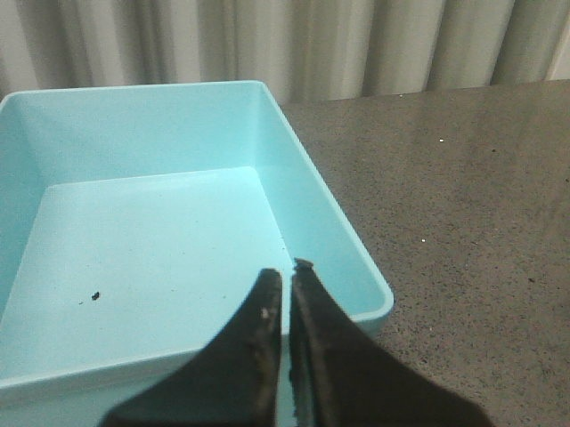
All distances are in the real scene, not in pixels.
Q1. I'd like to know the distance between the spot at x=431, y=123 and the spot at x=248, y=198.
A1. 12.9in

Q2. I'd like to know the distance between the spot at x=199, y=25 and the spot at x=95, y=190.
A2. 10.6in

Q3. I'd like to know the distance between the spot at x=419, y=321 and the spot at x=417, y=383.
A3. 11.5in

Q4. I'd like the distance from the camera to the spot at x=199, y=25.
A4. 22.7in

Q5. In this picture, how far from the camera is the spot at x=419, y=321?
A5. 13.1in

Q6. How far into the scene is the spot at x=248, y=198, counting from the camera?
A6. 17.6in

